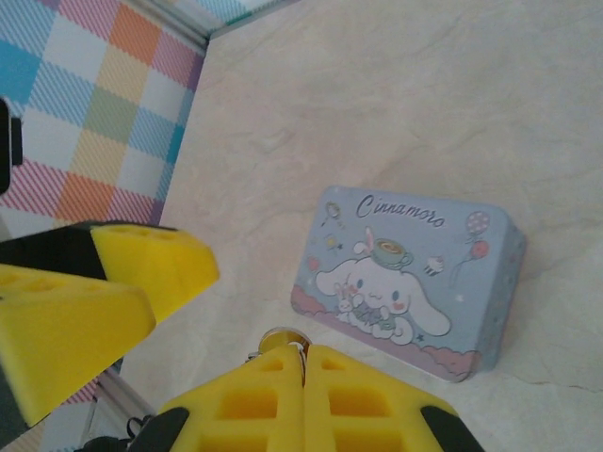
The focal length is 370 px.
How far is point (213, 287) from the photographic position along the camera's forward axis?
57.4cm

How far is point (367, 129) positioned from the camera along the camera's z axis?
44.7 centimetres

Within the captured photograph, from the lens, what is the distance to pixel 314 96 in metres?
0.524

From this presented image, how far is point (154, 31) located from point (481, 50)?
26.42 inches

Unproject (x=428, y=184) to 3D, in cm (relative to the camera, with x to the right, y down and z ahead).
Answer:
(13.4, -4.4, 37.9)

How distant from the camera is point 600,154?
0.289m

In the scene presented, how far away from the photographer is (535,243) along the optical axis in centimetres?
30.4

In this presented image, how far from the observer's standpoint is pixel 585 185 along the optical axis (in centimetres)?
29.0

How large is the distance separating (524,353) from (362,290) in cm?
13.6

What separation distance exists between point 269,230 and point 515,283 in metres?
0.310

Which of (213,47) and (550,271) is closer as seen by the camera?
(550,271)

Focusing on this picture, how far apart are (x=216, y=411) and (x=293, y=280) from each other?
0.407m

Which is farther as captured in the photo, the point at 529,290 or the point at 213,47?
the point at 213,47

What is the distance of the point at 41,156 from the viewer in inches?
25.54

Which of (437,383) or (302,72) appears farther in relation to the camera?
(302,72)

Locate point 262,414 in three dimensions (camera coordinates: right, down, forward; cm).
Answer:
(-0.7, 3.7, 7.4)

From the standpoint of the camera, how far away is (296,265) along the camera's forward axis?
1.548 feet

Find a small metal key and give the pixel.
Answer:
(281,337)
